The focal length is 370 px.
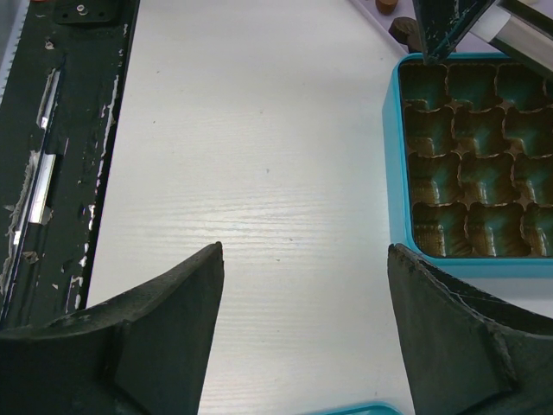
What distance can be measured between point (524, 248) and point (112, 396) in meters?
0.30

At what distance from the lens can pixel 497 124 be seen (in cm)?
30.4

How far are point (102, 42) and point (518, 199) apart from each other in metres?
0.44

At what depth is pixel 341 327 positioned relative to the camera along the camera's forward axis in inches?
11.70

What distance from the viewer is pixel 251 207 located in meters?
0.34

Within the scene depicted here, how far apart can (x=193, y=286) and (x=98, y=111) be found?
0.34m

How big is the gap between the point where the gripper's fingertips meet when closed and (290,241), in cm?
17.7

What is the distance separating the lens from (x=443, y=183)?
0.31m

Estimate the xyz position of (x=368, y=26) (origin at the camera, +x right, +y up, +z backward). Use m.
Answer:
(0.100, 0.197, -0.397)

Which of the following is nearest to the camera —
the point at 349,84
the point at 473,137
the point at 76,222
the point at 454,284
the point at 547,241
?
the point at 454,284

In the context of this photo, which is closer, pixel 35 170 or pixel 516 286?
pixel 516 286

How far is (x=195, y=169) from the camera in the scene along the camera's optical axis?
0.36m

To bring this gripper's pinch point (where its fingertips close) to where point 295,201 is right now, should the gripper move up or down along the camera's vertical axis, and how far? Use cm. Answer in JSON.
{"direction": "up", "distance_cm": 2.3}

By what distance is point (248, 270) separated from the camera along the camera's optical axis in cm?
32.1

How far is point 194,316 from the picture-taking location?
0.365ft

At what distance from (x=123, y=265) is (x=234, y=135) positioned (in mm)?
154

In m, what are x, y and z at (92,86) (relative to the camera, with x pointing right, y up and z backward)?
(-0.188, 0.124, -0.400)

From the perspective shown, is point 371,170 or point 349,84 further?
point 349,84

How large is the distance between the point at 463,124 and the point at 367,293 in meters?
0.17

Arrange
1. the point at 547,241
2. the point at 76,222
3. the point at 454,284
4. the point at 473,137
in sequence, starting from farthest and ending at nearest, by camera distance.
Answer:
the point at 76,222 > the point at 473,137 > the point at 547,241 > the point at 454,284

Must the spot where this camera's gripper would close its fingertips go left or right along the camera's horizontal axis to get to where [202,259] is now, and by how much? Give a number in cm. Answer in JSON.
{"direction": "left", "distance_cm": 3.5}

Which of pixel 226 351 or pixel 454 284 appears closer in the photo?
pixel 454 284

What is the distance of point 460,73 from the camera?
311 mm

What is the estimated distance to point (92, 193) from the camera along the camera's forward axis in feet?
1.18

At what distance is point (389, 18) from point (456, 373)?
40.5 cm

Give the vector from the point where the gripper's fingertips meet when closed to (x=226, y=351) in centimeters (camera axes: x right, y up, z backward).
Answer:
(-5.0, -9.7, -15.1)

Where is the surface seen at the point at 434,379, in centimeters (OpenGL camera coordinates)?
(4.0, -4.3, -9.0)
